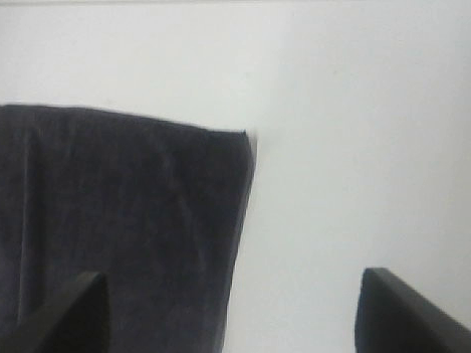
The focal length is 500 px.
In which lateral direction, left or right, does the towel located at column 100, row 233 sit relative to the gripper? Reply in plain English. Left, judging by the image.
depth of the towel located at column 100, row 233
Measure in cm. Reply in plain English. I'd estimate 45.0cm.
